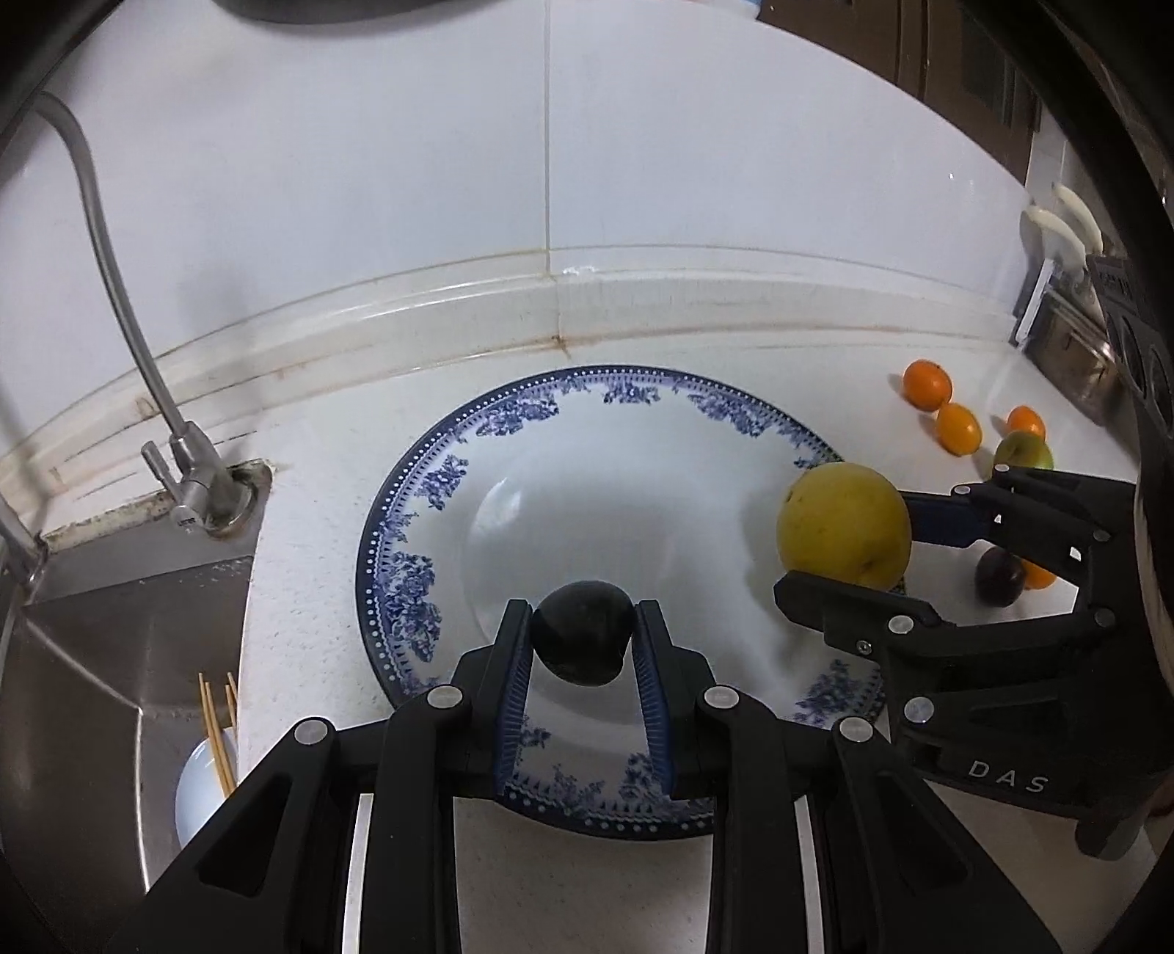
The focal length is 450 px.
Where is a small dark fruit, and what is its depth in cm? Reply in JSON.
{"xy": [580, 630], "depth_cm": 10.5}
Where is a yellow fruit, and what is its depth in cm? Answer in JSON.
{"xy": [841, 525], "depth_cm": 11.9}
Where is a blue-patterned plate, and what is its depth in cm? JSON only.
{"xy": [650, 481], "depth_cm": 19.5}
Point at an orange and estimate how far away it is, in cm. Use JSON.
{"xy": [927, 385], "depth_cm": 24.5}
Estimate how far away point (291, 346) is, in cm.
22.7
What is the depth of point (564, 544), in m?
0.173
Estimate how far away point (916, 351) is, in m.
0.335
